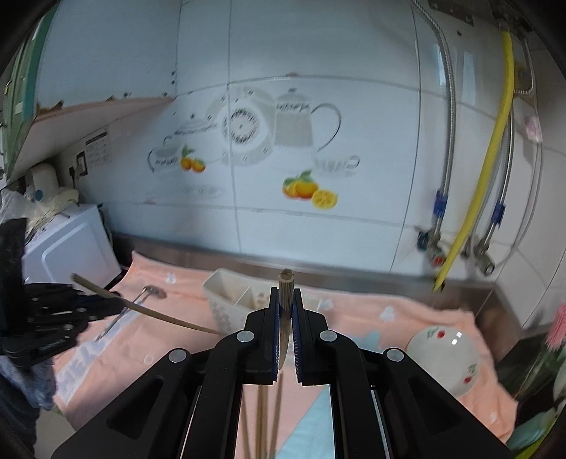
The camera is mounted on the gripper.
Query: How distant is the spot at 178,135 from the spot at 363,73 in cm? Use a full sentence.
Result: As the crow flies, the spot at 363,73 to the spot at 178,135 is 36.9 cm.
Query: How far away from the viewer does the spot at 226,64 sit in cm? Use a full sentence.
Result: From the lens, the spot at 226,64 is about 28.7 cm away.
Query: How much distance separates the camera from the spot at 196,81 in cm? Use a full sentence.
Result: In camera coordinates, the spot at 196,81 has a depth of 31.1 cm.
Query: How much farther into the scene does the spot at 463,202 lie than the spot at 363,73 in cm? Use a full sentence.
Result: Along the optical axis, the spot at 463,202 is offset behind the spot at 363,73 by 4.5 cm.
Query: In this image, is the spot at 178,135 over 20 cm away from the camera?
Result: yes
